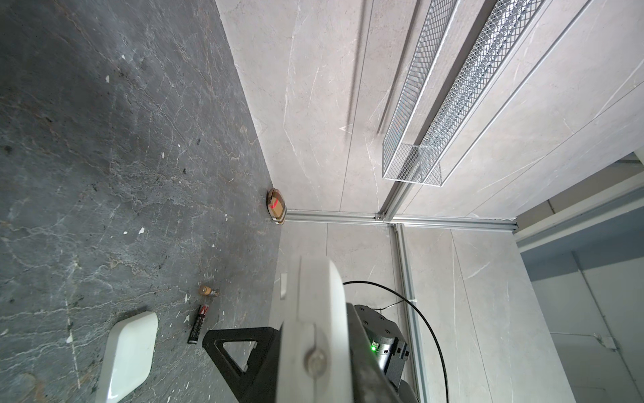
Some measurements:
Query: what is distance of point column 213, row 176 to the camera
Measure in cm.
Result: 32.2 centimetres.
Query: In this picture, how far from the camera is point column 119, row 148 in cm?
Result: 17.5 centimetres.
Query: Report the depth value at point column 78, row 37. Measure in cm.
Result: 14.3 centimetres.
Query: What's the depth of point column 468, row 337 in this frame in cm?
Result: 74.9 centimetres.
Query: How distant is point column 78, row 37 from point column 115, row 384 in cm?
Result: 22.8 centimetres.
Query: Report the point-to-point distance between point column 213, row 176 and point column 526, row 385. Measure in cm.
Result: 103.8 centimetres.
